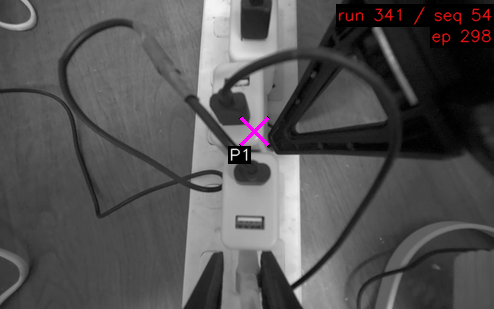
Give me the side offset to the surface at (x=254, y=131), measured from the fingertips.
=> 0.4 cm right
